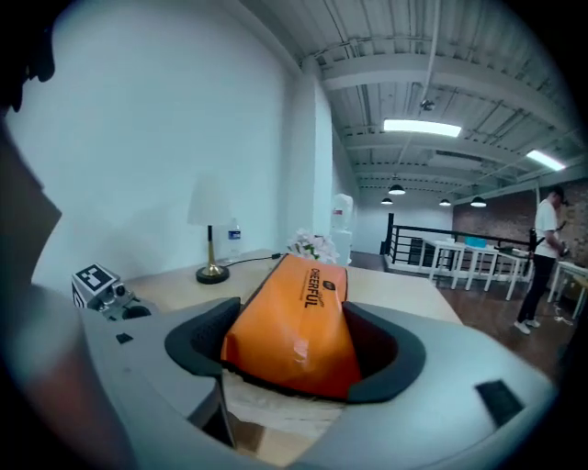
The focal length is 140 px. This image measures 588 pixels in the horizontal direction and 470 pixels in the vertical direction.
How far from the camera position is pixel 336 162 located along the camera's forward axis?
90.83 inches

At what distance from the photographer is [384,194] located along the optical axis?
422.7 cm

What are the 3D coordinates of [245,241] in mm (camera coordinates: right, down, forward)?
(-308, 54, 853)

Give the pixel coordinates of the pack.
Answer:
(292,316)

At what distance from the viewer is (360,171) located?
12.083 ft

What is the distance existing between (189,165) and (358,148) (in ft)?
10.003

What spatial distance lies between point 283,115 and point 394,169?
372.2 centimetres

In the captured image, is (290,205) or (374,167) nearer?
(290,205)

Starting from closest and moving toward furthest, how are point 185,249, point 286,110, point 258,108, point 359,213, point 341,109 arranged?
point 185,249 < point 258,108 < point 286,110 < point 341,109 < point 359,213

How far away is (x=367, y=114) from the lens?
1703mm

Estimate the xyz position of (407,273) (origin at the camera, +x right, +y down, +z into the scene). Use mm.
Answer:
(2178, 766, 2180)

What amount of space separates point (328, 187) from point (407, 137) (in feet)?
7.984

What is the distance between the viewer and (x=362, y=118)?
6.022 feet

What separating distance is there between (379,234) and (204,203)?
17.032ft

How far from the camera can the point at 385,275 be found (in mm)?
549

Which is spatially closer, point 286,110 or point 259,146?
point 259,146

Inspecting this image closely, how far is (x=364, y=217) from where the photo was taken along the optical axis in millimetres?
4599

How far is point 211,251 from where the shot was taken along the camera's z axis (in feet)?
1.508
